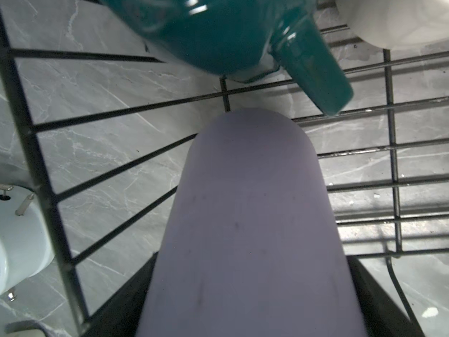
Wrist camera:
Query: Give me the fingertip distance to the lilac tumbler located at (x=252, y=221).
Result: I'd put it at 3.3 cm.
